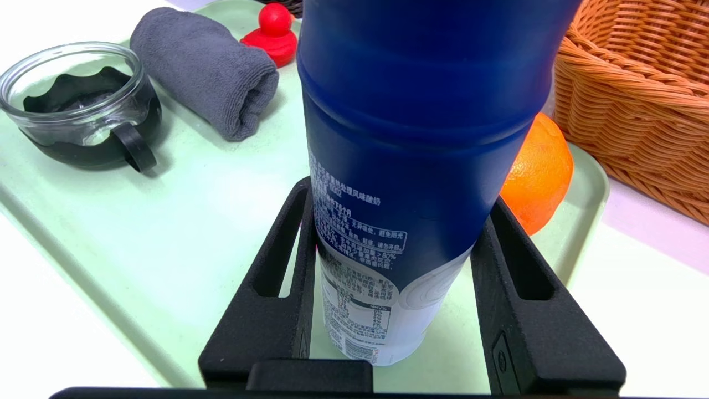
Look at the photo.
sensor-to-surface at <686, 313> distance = 195 mm
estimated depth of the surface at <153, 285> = 189 mm
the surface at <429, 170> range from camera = 72 mm
